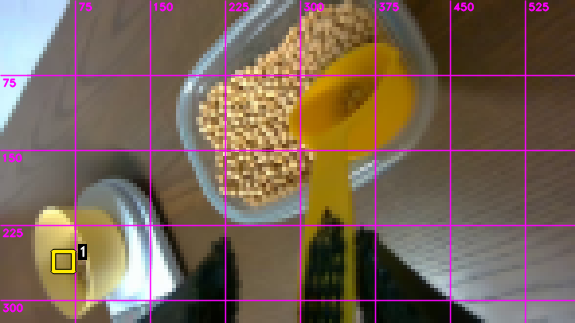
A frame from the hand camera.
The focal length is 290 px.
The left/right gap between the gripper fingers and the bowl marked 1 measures 26.9 cm to the left.
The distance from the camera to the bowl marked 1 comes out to 34.8 cm.
